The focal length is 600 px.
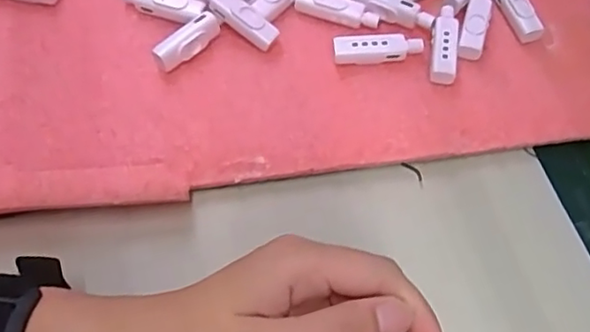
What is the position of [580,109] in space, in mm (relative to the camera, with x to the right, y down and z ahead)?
(178, -36, 361)

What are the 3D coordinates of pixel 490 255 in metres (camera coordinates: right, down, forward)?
(0.111, 0.051, 0.332)

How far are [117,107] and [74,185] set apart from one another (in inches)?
2.44

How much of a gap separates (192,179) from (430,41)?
0.566 ft

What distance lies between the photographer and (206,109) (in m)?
0.364

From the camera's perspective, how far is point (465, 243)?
1.104 ft

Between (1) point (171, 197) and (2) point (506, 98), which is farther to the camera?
(2) point (506, 98)

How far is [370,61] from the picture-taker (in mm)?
373

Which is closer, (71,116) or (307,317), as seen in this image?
(307,317)

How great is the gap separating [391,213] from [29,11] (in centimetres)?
26.6

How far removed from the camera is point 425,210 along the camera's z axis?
34.7 cm

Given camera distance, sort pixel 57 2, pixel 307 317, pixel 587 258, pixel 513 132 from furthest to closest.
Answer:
1. pixel 57 2
2. pixel 513 132
3. pixel 587 258
4. pixel 307 317

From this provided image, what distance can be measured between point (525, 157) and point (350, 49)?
0.127 meters

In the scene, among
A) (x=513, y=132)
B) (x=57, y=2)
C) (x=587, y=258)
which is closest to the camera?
(x=587, y=258)

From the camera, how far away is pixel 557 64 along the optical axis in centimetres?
37.9

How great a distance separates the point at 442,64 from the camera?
361 mm

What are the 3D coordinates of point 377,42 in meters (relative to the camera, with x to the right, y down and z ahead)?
(0.052, -0.077, 0.370)

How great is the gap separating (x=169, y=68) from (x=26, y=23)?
0.340ft

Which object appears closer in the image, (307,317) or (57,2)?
(307,317)

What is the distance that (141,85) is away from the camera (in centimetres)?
37.0

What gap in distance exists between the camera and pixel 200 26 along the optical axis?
375 millimetres

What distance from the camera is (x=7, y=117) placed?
0.363 metres

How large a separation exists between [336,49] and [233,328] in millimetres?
196
